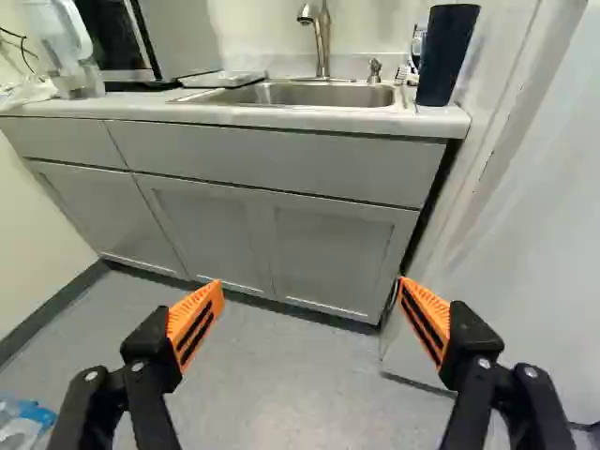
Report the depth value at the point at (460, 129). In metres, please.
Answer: 0.424
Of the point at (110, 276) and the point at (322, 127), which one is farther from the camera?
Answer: point at (110, 276)
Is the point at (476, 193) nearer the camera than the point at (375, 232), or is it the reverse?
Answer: point at (476, 193)
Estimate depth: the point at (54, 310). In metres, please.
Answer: 0.992
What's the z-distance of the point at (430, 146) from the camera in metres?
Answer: 0.468
